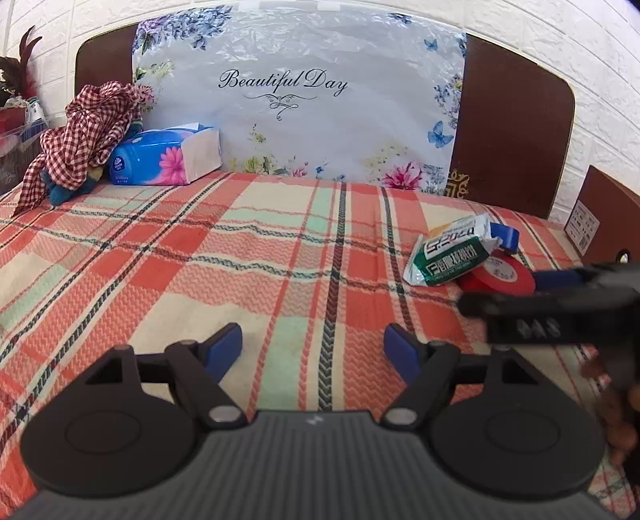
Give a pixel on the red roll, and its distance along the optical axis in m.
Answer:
(506, 278), 0.202 m

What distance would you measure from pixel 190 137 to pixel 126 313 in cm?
23.8

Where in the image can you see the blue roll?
[504, 236]

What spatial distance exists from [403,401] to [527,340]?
129 millimetres

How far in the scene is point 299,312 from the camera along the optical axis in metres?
0.174

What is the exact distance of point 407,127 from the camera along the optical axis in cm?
35.1

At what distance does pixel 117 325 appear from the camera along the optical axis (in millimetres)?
147

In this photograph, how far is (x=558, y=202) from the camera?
14.37 inches

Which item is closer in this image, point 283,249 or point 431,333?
point 431,333

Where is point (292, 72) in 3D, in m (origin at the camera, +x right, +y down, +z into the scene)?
(-0.025, -0.240, 0.329)

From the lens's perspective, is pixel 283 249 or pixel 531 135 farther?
pixel 531 135

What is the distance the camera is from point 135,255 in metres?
0.205

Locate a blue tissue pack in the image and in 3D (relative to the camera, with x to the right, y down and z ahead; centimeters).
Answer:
(164, 158), at (-17.4, -11.9, 30.9)

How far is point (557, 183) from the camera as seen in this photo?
13.69 inches

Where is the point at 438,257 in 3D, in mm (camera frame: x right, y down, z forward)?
(90, -1, 200)

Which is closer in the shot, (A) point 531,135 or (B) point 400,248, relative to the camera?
(B) point 400,248

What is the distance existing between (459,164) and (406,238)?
0.197 metres

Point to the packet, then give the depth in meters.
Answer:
(453,256), 0.193 meters

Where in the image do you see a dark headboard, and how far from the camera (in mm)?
[511,140], 333 mm

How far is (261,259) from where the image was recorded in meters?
0.215

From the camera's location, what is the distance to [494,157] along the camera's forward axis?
352 mm

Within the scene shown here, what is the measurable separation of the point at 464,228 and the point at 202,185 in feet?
0.911
